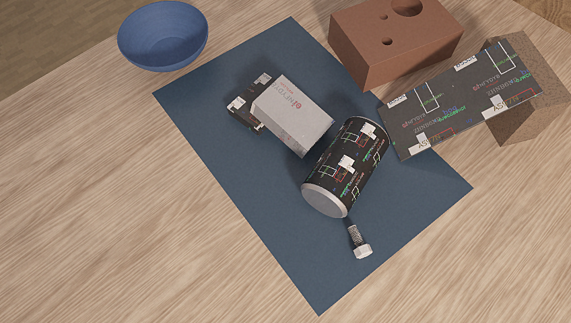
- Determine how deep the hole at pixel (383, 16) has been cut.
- approximately 5mm
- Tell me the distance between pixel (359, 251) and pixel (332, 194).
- approximately 78mm
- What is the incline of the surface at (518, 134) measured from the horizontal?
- approximately 90°
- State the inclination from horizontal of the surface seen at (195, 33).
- approximately 46°
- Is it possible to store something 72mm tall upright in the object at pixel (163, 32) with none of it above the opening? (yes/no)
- no
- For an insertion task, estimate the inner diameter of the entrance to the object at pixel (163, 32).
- approximately 133mm
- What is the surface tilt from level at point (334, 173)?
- approximately 4°
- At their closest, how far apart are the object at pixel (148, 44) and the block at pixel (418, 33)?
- approximately 185mm
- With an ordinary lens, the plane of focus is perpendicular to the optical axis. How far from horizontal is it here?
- approximately 28°
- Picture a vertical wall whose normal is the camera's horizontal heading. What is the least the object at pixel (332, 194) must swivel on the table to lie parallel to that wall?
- approximately 57°
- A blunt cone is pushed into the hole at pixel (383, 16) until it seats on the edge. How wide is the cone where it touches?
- approximately 13mm
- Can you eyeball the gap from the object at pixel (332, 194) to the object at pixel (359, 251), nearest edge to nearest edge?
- approximately 14mm
